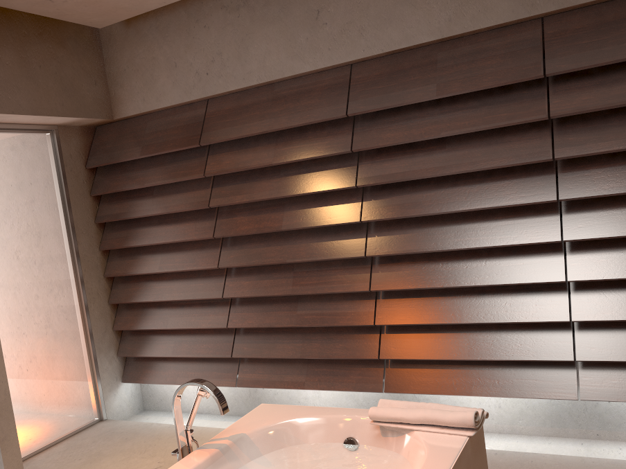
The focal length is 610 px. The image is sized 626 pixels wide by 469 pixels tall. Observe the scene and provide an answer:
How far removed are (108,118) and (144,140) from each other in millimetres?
322

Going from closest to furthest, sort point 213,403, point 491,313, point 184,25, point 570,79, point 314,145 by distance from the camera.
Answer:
1. point 570,79
2. point 491,313
3. point 314,145
4. point 184,25
5. point 213,403

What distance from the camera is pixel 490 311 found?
308cm

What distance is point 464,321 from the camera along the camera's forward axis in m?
3.11

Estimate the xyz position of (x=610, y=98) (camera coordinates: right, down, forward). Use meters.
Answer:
(1.29, -0.59, 2.72)

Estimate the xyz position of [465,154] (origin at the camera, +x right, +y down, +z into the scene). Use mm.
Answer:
(750, -392, 3051)

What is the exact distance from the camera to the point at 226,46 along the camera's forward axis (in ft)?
11.9

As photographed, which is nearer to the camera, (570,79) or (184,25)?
(570,79)

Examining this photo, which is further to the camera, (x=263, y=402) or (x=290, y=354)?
(x=263, y=402)

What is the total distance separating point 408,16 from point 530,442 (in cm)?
224

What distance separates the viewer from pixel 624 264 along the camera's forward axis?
9.13 feet

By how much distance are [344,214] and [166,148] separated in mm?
1263

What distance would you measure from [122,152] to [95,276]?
34.2 inches

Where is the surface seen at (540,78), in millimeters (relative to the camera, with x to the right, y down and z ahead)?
(1064, -730, 2915)

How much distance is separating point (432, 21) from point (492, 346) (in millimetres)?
1644

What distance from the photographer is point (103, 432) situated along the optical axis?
3.89 m

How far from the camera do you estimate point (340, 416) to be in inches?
90.0

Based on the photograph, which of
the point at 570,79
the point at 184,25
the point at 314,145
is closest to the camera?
the point at 570,79

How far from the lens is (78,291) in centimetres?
406

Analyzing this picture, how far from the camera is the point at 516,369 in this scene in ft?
10.1

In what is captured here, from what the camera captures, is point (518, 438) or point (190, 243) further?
point (190, 243)

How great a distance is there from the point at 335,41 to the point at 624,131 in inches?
58.8

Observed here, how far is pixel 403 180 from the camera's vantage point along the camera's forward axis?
317 cm
